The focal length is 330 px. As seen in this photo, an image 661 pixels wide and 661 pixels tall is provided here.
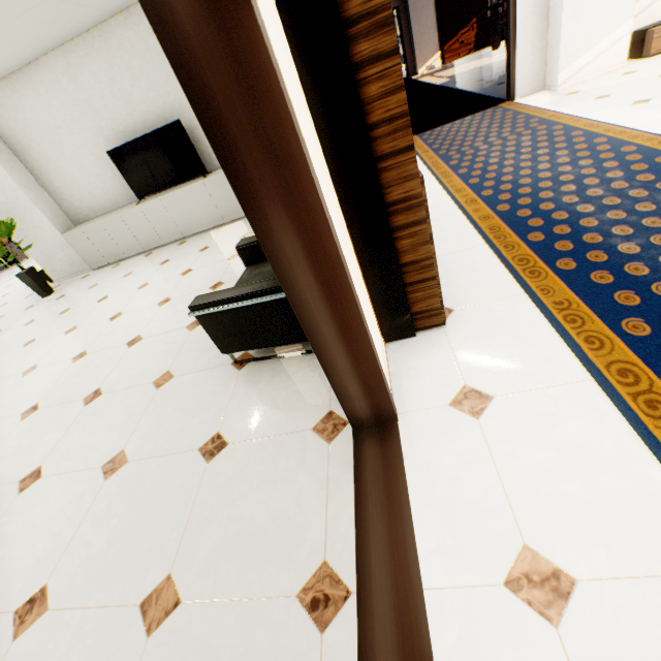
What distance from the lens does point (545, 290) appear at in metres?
2.06

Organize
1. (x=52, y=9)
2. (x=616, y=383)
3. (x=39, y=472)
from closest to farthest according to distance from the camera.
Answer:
(x=616, y=383)
(x=39, y=472)
(x=52, y=9)

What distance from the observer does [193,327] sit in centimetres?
330

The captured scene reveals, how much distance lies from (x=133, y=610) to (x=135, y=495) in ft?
2.02

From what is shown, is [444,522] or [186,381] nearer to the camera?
[444,522]

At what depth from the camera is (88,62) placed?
495 centimetres

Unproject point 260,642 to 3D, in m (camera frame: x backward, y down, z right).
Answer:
(-1.21, 1.14, -0.25)

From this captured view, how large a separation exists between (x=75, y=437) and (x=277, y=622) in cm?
222

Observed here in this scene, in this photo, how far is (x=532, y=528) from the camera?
1198 millimetres

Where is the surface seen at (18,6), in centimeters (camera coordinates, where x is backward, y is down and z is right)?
(-342, -335, -323)

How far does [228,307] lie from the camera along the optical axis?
2086 millimetres

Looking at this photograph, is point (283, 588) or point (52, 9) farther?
point (52, 9)

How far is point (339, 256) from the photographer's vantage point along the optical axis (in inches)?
45.2

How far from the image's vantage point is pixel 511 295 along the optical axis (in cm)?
214

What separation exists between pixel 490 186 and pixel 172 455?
3.81 metres

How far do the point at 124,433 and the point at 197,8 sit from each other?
2.50 meters

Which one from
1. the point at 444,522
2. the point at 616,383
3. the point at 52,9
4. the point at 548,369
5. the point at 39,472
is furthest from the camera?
the point at 52,9

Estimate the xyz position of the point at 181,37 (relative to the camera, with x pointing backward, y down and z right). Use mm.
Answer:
(-800, -709, -361)

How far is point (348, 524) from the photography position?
1416 millimetres

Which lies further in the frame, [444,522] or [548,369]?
[548,369]

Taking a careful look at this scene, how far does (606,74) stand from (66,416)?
8.50 meters

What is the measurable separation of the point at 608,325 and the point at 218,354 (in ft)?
8.60

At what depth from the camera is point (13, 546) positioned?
1930 mm
